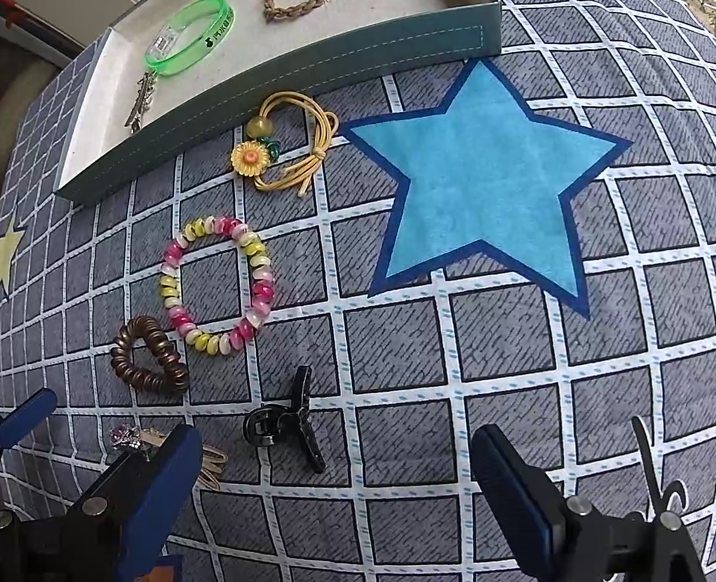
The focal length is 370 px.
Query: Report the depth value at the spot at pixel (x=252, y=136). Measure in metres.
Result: 0.173
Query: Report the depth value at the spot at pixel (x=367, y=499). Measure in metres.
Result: 0.133
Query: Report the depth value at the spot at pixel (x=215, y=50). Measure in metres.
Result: 0.204
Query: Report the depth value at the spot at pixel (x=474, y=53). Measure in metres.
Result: 0.150
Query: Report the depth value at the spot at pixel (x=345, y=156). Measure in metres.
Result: 0.163
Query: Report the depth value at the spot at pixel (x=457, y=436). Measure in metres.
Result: 0.129
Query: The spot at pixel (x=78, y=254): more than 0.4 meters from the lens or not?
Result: No.
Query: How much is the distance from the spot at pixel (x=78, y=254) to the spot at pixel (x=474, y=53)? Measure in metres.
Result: 0.286
